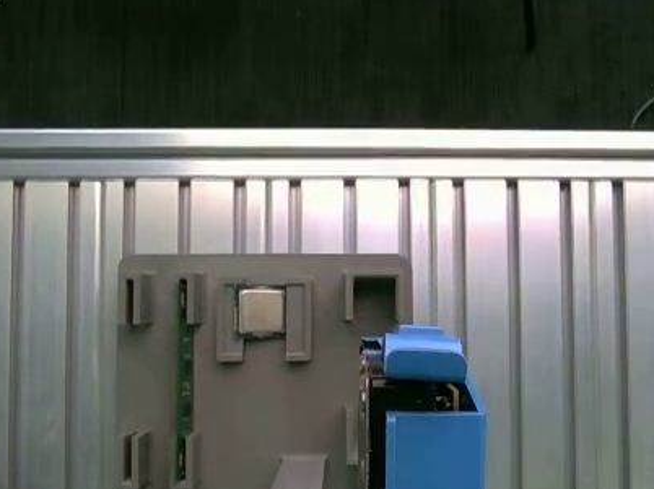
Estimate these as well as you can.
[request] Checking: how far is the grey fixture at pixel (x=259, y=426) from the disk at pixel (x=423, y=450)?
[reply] 35.2cm.
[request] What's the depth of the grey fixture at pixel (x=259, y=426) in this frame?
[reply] 44.5cm.
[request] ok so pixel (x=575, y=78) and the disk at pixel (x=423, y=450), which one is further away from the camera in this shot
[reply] Pixel (x=575, y=78).
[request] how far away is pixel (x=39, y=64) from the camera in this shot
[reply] 134.6cm.
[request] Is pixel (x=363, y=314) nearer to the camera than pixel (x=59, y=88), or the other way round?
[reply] Pixel (x=363, y=314).
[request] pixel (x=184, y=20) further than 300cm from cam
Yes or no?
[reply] No.
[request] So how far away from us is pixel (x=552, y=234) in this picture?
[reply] 46.4cm.
